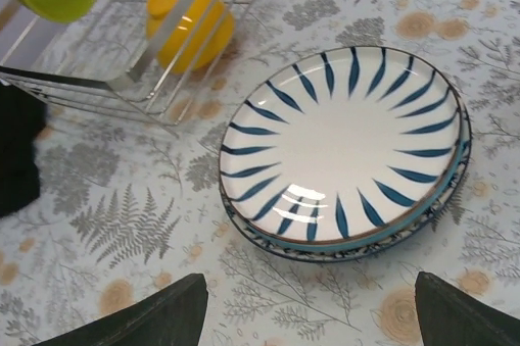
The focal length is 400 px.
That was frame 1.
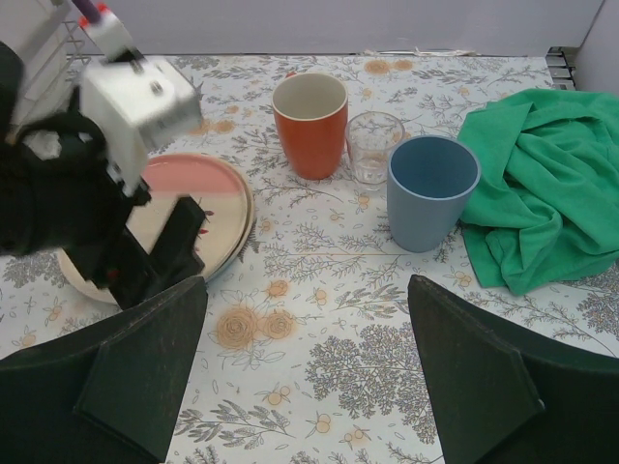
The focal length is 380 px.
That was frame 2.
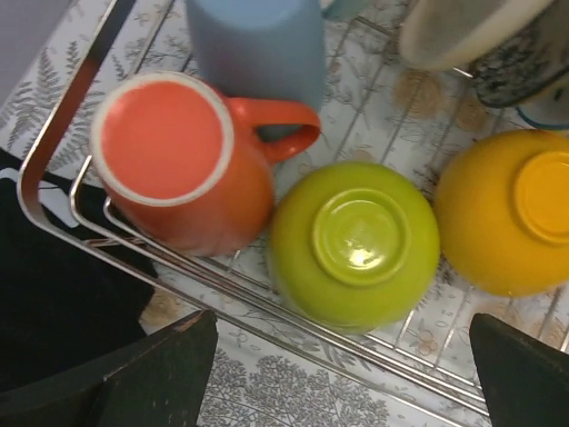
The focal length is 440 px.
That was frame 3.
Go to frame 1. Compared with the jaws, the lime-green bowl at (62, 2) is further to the left in the image.
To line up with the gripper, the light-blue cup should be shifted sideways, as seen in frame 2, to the left.
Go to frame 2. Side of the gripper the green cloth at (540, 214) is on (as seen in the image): right
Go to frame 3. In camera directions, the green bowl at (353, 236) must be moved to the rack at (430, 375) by 5.6 cm to the right, 9.2 cm down and 8.3 cm forward.
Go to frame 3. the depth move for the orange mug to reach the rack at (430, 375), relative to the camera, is farther
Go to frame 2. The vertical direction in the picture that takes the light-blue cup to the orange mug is up.
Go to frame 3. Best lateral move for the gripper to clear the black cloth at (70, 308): right.
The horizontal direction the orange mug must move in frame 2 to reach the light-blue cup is right.
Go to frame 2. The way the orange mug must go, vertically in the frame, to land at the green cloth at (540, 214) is down.
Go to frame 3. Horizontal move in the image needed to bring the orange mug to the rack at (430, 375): right.
